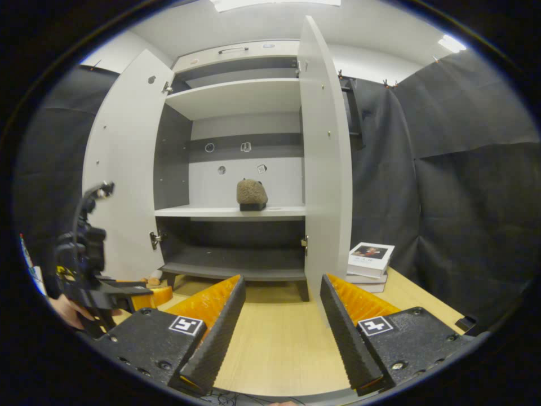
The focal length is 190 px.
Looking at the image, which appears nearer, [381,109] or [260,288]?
[260,288]

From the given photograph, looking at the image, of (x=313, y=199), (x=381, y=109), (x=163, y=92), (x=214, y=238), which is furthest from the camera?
(x=381, y=109)

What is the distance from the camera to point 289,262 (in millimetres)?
515

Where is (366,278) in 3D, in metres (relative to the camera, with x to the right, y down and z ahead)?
(0.314, 0.284, 0.484)

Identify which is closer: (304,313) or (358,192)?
(304,313)

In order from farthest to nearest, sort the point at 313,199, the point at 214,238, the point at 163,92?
the point at 214,238, the point at 163,92, the point at 313,199

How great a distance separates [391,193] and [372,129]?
1.517 feet

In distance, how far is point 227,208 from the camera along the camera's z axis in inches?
19.51

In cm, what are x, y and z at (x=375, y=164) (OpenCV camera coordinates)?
(61.3, -26.1, 91.5)

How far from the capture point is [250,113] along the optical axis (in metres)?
0.684

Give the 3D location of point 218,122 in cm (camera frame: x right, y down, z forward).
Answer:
(-24.4, -42.0, 72.7)

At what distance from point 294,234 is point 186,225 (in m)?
0.445

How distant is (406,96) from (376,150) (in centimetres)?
54.9

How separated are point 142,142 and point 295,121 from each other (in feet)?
1.941

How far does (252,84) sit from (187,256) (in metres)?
0.685

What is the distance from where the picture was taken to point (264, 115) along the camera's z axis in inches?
27.73

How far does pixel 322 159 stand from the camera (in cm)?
27.1

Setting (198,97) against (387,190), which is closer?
(198,97)

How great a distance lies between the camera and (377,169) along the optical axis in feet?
3.001

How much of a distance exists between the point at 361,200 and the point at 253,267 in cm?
77.6

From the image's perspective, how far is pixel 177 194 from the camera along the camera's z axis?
64.8 cm

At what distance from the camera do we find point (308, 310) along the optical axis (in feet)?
1.321

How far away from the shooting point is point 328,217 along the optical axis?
24.7 centimetres
